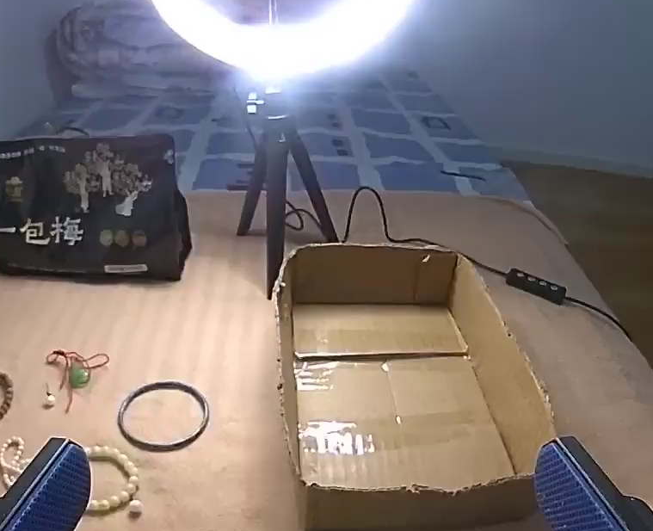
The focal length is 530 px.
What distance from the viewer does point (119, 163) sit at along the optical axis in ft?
1.62

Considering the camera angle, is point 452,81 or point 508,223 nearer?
point 508,223

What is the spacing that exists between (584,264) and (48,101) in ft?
4.76

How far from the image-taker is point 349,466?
347 millimetres

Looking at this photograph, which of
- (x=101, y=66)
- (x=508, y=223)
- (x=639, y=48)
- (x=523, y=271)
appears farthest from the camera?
(x=639, y=48)

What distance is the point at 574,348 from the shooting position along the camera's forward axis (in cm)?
48.0

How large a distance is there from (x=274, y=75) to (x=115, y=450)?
0.35m

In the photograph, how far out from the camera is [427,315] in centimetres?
50.2

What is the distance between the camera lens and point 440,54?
168.0 cm

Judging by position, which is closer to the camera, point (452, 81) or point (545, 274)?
point (545, 274)

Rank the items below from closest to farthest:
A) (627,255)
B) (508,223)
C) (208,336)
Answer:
(208,336) < (508,223) < (627,255)

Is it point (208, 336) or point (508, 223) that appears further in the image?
point (508, 223)

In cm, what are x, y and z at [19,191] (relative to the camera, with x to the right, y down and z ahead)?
(-32.9, -8.3, 49.8)

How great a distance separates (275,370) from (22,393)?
220 mm

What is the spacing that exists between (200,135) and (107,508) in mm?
777

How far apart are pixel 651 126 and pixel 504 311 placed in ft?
6.02

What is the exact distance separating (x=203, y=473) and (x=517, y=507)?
214 millimetres

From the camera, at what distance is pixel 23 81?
1.02 metres

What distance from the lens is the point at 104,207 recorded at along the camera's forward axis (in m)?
0.51

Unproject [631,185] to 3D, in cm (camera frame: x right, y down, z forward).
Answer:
(120.2, -32.5, 182.4)

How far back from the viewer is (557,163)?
6.276ft

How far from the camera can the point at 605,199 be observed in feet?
5.53

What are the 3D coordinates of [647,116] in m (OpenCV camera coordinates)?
(1.294, -0.611, 1.795)
